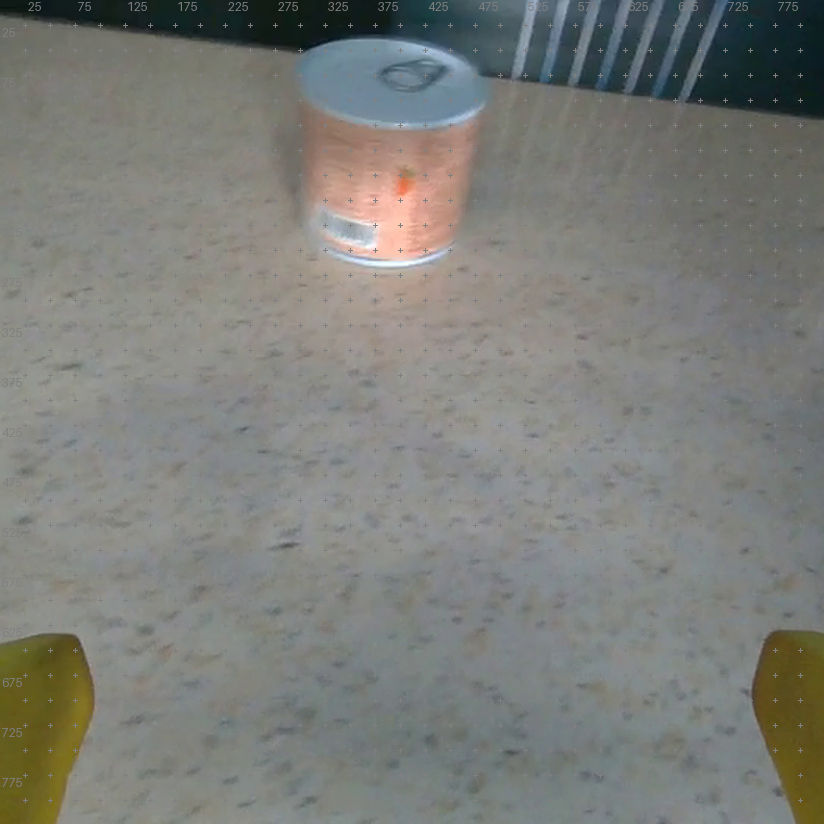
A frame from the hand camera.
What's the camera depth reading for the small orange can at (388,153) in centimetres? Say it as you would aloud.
twenty-five centimetres
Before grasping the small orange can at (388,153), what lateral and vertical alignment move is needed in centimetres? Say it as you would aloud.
one centimetre left, five centimetres up
